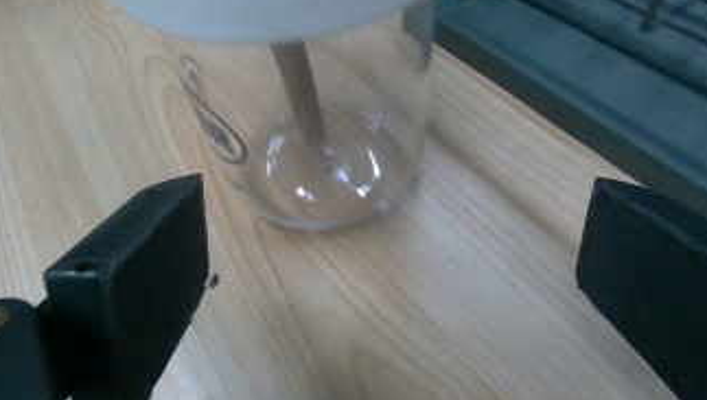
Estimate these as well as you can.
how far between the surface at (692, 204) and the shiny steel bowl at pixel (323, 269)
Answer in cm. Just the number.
Not found
